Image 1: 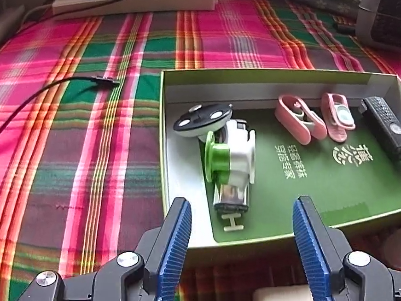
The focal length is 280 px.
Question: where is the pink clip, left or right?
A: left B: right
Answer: B: right

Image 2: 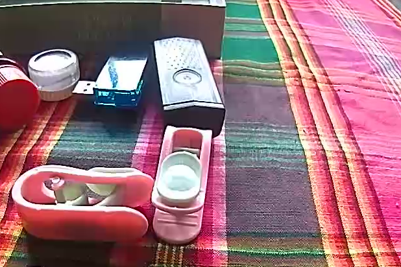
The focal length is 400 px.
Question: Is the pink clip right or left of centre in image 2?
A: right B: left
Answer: B: left

